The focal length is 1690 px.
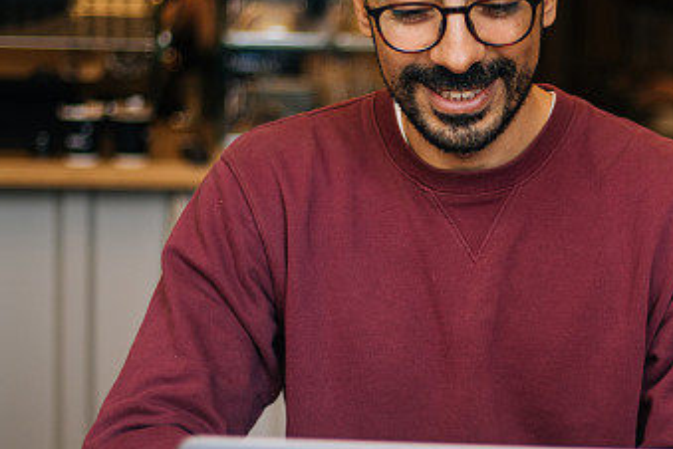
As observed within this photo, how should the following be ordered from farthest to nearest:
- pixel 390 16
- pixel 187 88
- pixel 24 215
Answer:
pixel 187 88 > pixel 24 215 > pixel 390 16

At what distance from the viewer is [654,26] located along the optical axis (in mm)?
9281

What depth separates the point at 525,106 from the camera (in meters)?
1.96

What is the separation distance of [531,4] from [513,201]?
0.25 metres

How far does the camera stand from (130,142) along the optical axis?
3.83 meters

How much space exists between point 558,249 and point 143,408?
495 millimetres

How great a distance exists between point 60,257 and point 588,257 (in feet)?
6.91

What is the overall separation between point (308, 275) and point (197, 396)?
20 cm

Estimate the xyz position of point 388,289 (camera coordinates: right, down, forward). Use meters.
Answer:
(0.06, 0.07, 1.93)

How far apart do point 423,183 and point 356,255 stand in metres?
0.11

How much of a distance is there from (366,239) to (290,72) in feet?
7.69

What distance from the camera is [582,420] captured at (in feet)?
6.22

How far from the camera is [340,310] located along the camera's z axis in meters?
1.94

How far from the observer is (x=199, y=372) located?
187 centimetres

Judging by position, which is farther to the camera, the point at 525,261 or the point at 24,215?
the point at 24,215

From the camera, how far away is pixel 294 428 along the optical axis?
6.49 ft

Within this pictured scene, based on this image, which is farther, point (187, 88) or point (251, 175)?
point (187, 88)

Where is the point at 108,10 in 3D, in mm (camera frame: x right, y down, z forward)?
(-503, -473, 3857)

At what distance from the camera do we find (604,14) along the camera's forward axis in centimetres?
1013

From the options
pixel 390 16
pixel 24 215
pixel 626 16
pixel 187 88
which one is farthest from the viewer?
pixel 626 16

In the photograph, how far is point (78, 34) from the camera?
382 centimetres

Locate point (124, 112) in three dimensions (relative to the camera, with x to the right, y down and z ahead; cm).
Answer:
(-46, -25, 381)

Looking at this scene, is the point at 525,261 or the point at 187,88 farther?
the point at 187,88
